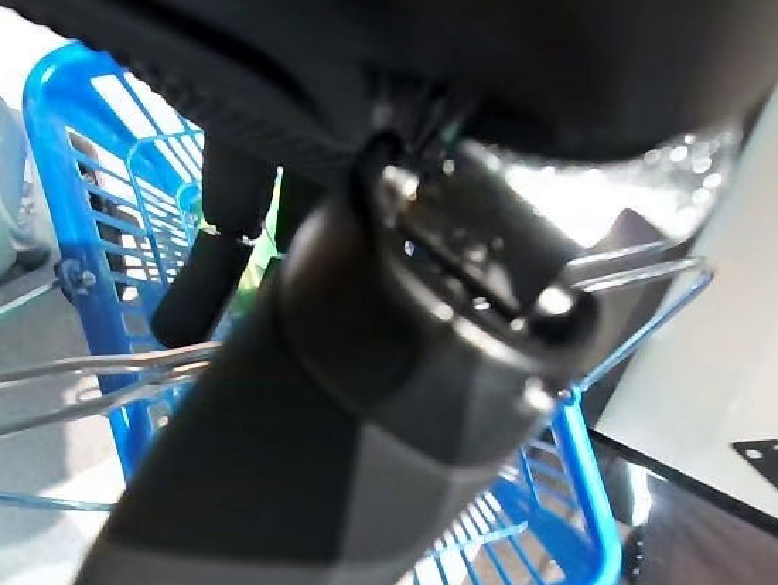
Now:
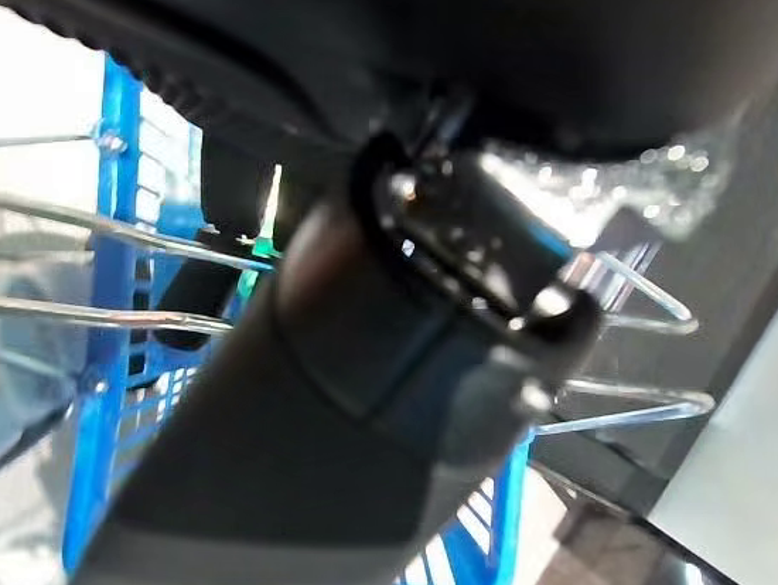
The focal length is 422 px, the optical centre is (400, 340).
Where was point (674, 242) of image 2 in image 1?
hidden
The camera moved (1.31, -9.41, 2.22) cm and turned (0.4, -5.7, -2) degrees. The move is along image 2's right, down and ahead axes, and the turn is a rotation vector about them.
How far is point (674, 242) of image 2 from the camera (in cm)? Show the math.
Same point in image 1: hidden, so can't triangulate
Depth ≈ 44.3 cm
